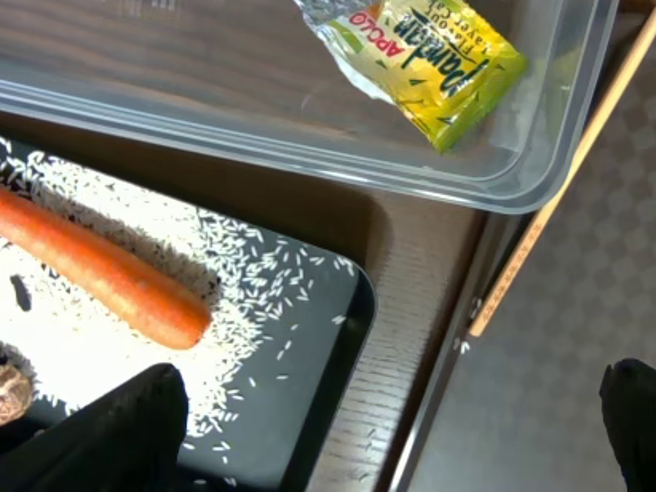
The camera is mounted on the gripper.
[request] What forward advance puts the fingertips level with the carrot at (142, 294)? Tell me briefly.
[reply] 14.0 cm in the pointing direction.
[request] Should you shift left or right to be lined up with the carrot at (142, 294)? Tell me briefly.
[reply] Left, as far as I can tell.
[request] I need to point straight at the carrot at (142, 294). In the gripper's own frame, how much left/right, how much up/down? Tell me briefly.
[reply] The gripper should go 12.6 cm left and 8.1 cm down.
